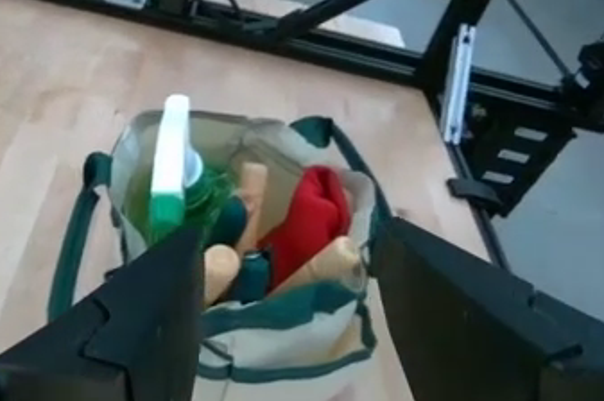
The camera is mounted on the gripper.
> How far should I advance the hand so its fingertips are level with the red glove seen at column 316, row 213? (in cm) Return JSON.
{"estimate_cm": 21.5}
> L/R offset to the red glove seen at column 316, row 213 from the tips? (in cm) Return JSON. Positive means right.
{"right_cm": 3.9}
